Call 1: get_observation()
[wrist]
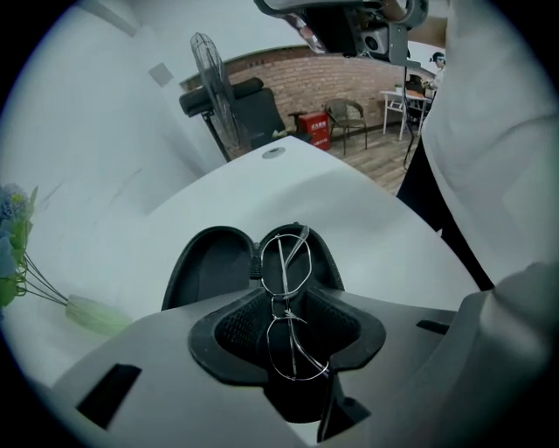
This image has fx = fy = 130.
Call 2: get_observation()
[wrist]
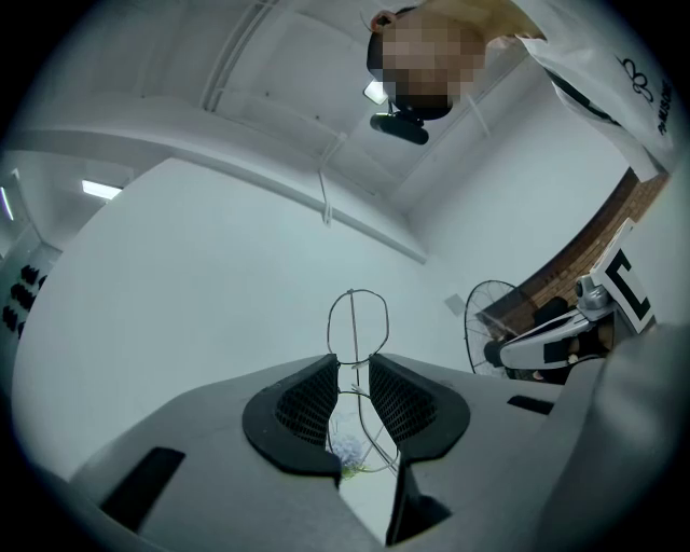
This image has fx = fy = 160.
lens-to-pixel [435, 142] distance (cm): 165.8
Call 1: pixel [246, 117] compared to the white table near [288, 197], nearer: white table near [288, 197]
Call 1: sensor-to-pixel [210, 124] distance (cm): 68.2
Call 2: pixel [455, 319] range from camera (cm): 142.0
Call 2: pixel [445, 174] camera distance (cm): 196.0
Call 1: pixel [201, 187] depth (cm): 34.2
